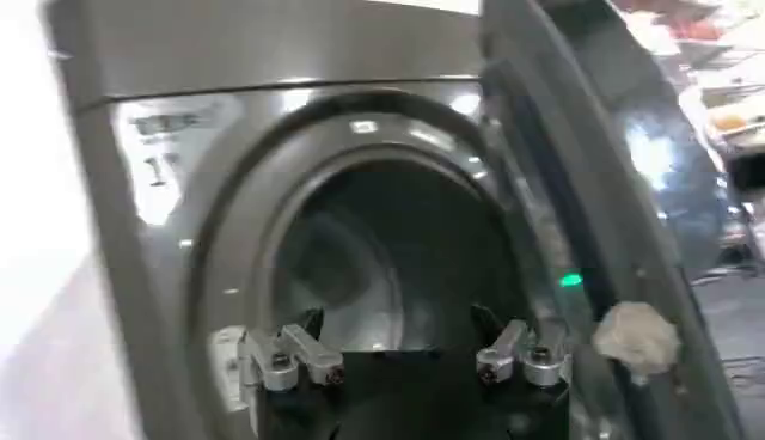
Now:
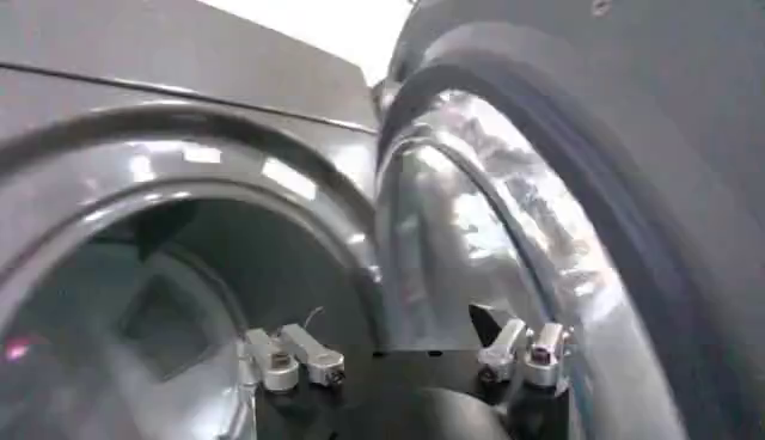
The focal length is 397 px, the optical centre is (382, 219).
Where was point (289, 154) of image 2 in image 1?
[424, 113]
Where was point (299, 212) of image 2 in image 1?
[435, 159]
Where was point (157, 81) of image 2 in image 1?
[327, 76]
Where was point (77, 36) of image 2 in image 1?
[270, 56]
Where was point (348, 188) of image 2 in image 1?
[477, 135]
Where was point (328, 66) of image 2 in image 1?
[445, 24]
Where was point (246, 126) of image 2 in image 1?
[390, 97]
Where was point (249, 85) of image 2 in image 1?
[386, 61]
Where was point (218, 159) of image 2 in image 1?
[373, 129]
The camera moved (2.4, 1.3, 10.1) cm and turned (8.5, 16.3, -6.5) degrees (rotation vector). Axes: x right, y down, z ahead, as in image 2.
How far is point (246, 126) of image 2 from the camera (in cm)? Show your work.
Same point in image 1: (390, 97)
Lens distortion: small
With the camera's turn undone = (390, 97) rotated by (-8.5, -16.3, 6.5) degrees = (287, 152)
Parallax in x = 287 - 246 = 41 px
Pixels from centre = 287 - 382 = -95 px
Depth = (focal length · move right - pixels from centre · move ahead) / parallax = (397 · 2.4 - (-95) · 10.1) / 41 = (952.8 - (-959.5)) / 41 = 1912.3 / 41 = 46.6 cm
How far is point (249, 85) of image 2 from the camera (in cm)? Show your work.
Same point in image 1: (386, 61)
Lens distortion: small
With the camera's turn undone = (386, 61) rotated by (-8.5, -16.3, 6.5) degrees = (288, 117)
Parallax in x = 288 - 249 = 39 px
Pixels from centre = 288 - 382 = -94 px
Depth = (focal length · move right - pixels from centre · move ahead) / parallax = (397 · 2.4 - (-94) · 10.1) / 39 = (952.8 - (-949.4)) / 39 = 1902.2 / 39 = 48.8 cm
